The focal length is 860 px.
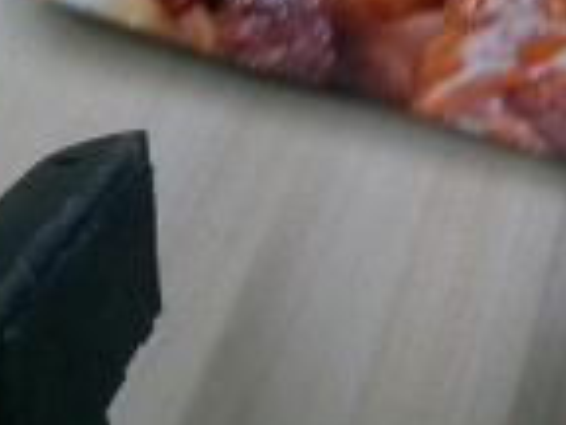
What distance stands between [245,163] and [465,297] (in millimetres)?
40

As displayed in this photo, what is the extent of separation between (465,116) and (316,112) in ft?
0.079

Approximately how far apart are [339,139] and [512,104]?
0.028 meters

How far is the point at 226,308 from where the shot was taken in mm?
128

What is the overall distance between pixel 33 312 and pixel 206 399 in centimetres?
5.8

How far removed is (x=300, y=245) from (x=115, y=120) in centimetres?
3.6

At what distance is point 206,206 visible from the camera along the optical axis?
13.4cm

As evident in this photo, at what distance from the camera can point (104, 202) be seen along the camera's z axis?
0.083m

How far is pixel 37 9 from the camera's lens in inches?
5.76

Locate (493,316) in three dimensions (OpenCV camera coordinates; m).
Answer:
(0.031, 0.015, 0.126)

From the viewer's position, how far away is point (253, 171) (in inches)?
5.33

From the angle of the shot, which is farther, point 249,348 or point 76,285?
point 249,348

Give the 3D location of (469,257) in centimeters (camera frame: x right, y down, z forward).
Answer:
(2.9, 0.7, 12.9)

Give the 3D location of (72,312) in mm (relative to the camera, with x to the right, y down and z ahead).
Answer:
(-18, 8, 78)

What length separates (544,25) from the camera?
0.134 m

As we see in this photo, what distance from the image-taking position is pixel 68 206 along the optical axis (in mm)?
80

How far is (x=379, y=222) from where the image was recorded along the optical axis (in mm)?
132

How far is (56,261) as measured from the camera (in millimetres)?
74

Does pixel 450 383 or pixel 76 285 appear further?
pixel 450 383
